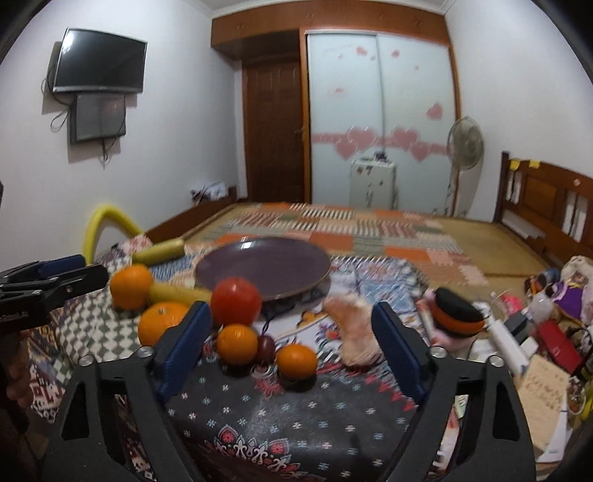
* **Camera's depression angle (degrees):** 22°
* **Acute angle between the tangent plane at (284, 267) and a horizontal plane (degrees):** 5°
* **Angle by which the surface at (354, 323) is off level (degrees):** 33°
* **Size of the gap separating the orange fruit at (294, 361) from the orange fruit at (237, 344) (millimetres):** 17 mm
